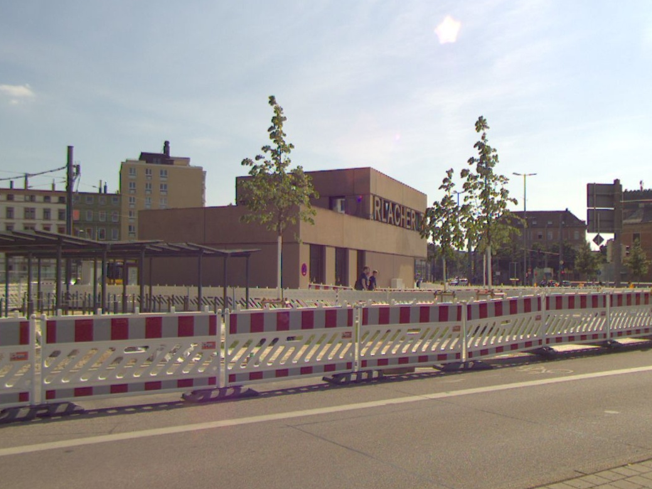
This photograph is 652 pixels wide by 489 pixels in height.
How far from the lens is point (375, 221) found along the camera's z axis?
37148 millimetres

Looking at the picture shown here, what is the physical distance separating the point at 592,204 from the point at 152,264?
22.0 m

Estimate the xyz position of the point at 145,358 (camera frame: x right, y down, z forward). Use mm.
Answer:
(-3064, 1858, 10386)

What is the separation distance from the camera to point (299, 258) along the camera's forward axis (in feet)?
90.0

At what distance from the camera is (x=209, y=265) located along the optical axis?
29.0 meters

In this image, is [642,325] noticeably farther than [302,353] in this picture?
Yes

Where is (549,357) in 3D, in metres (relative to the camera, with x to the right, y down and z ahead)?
(3.91, 1.90, 10.83)

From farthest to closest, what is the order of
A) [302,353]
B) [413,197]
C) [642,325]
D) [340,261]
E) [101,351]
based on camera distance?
[413,197]
[340,261]
[642,325]
[101,351]
[302,353]

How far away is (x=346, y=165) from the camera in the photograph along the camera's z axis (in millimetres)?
36321

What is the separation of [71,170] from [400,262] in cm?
2203

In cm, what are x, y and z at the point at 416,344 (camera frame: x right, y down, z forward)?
(177, 187, 1197)

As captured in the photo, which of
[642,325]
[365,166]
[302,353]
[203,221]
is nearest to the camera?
[302,353]

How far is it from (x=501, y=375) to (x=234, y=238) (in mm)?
21048

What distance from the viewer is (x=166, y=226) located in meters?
30.2

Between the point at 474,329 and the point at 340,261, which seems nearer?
the point at 474,329

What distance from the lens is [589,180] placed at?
1212 inches

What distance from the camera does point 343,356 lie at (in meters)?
9.10

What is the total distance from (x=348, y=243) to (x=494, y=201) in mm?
16197

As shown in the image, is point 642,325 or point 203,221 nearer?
point 642,325

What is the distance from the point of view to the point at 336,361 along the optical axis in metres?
9.00

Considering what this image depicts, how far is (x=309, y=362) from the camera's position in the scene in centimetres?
873

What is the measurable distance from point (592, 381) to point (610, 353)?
357 cm

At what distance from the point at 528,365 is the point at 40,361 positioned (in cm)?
787
